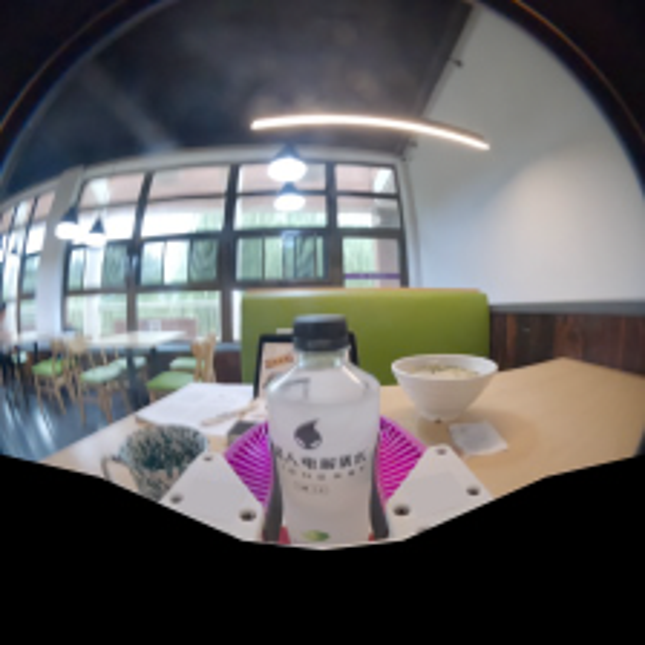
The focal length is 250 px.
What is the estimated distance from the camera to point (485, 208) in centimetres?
137.5

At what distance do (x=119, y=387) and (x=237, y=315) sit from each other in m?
1.71

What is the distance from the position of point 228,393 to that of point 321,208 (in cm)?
297.4

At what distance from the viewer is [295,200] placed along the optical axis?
2253mm

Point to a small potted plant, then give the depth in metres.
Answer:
(151, 456), 0.182 metres

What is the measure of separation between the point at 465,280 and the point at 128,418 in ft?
7.24

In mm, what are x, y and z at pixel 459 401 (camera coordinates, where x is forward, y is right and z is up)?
(349, 218, -130)

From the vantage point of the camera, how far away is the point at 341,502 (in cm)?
10.3

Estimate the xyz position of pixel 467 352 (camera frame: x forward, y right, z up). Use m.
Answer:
(1.180, 0.767, -0.169)

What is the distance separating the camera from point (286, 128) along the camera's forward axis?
243.2 cm

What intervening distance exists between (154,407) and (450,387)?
0.57 m

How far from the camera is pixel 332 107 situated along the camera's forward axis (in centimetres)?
203.8

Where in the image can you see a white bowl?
(441,378)

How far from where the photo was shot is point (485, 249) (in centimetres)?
147.5

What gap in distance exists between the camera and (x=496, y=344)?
1158 mm

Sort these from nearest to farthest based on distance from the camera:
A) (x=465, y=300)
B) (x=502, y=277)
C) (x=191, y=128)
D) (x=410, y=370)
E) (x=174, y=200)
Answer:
(x=410, y=370)
(x=465, y=300)
(x=502, y=277)
(x=191, y=128)
(x=174, y=200)

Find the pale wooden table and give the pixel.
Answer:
(548, 418)

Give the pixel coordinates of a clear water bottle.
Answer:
(321, 404)

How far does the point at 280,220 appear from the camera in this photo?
3009 mm

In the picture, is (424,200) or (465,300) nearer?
(465,300)

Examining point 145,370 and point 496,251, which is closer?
point 496,251
